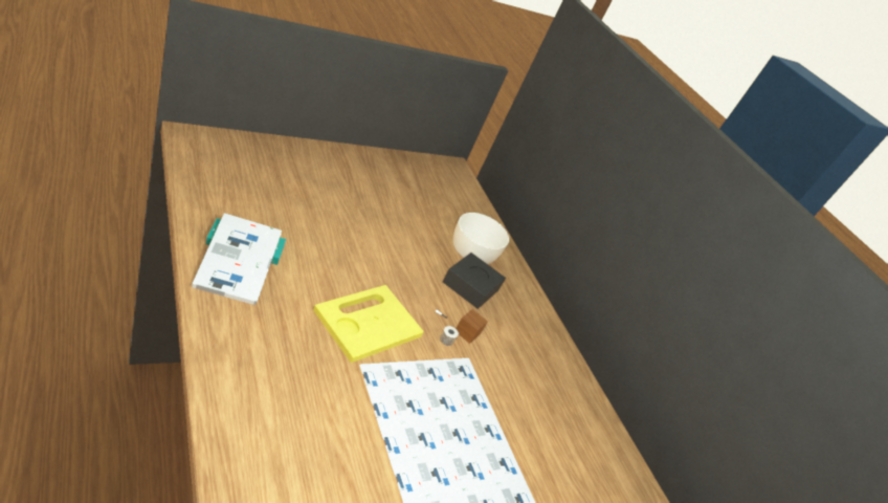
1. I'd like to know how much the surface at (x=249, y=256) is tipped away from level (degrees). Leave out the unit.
9
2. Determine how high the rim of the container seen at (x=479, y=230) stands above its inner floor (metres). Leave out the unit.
0.05
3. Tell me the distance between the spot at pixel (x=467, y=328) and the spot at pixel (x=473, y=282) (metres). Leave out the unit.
0.12
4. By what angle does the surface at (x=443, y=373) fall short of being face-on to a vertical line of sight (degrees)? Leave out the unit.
0
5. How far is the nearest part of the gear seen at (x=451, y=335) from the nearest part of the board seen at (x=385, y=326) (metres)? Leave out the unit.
0.04
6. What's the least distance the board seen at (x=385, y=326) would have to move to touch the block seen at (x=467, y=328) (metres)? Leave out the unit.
0.07
